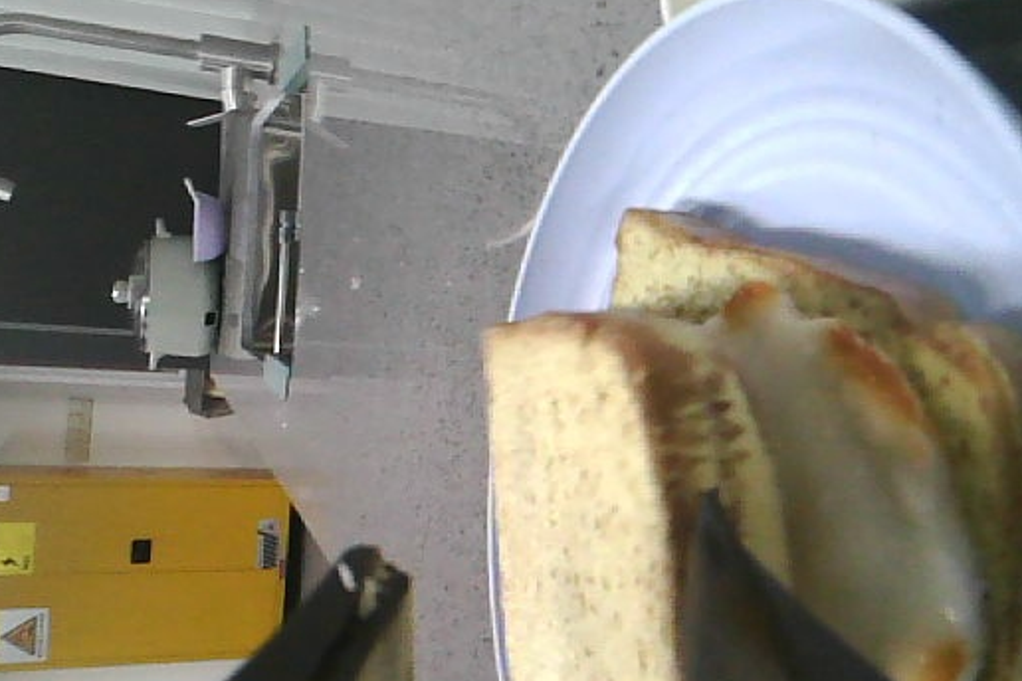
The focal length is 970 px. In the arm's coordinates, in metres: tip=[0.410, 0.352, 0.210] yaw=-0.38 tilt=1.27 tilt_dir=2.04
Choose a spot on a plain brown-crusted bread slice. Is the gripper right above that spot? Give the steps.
Plain brown-crusted bread slice: at (613, 408)
Going straight down, the gripper lands at: (943, 618)
Gap right in the image ≈ -0.024 m
Gap up in the image ≈ 0.033 m
Image right, in the arm's axes = (cos(yaw), sin(yaw)) = (cos(-0.38), sin(-0.38)) = (0.929, -0.371)
Image up, in the arm's axes = (-sin(yaw), cos(yaw)) = (0.371, 0.929)
Move = gap right × image right + gap up × image up = -0.024 × (0.929, -0.371) + 0.033 × (0.371, 0.929) = (-0.010, 0.040) m
Goal = tip + move = (0.410, 0.352) + (-0.010, 0.040) = (0.400, 0.392) m
Distance to move = √((-0.010)² + 0.040²) = 0.041 m
Lined up (within 0.02 m)? 0.041 ≥ 0.02, so no
